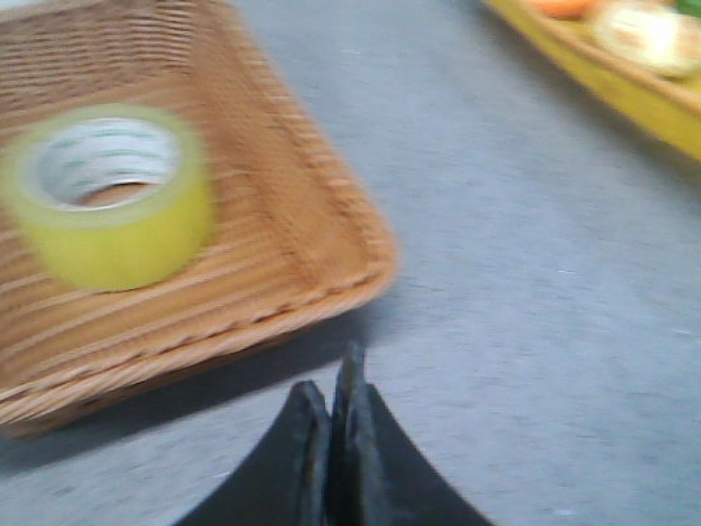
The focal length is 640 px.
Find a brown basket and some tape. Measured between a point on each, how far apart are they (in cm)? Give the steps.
Brown basket: at (25, 352), depth ≈ 34.1 cm
Tape: at (124, 244), depth ≈ 33.7 cm
Gap across the image ≈ 7.8 cm
Depth gap = 34.1 - 33.7 = 0.4 cm
Straight-line distance = √(gap across the image² + depth gap²) = √(7.8² + 0.4²) = 7.8 cm
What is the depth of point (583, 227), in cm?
41.6
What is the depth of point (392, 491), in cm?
7.8
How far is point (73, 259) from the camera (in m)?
0.34
